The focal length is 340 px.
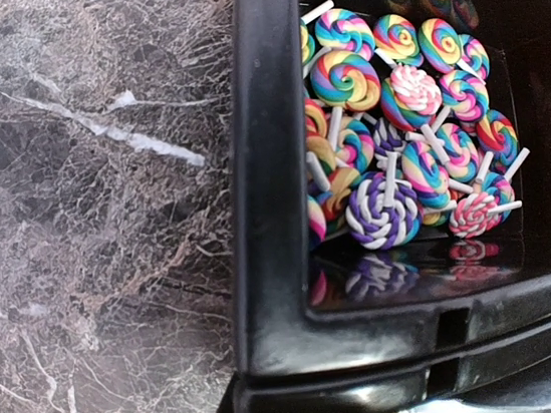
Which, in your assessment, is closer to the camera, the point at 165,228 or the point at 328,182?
the point at 328,182

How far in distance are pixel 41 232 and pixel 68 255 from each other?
1.6 cm

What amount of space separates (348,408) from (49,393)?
15.3 cm

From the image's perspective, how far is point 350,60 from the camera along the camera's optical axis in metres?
0.117

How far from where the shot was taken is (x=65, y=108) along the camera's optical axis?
12.0cm

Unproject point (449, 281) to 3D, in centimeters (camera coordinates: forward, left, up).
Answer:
(6.1, -3.4, -1.5)

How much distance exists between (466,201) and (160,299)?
0.131 meters

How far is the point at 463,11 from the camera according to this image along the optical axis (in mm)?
121

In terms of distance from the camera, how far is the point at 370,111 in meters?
0.124

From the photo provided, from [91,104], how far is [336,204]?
0.103m

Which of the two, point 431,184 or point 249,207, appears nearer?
point 249,207

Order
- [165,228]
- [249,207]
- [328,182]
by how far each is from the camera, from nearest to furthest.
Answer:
[249,207]
[328,182]
[165,228]

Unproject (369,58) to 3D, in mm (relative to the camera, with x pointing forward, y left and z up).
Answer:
(127, -39, 59)

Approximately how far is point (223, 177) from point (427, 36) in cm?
10.6

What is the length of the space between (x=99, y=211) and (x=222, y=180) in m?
0.051

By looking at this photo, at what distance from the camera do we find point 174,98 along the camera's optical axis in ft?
0.423

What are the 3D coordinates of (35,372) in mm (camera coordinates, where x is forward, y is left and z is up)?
(122, 112, -79)

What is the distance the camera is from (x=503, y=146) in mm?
130

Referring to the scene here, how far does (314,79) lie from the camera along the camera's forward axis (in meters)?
0.115

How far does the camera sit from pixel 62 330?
4.90 inches

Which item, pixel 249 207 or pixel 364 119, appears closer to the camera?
pixel 249 207

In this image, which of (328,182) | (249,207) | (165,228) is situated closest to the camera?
(249,207)

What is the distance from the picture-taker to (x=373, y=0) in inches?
4.70
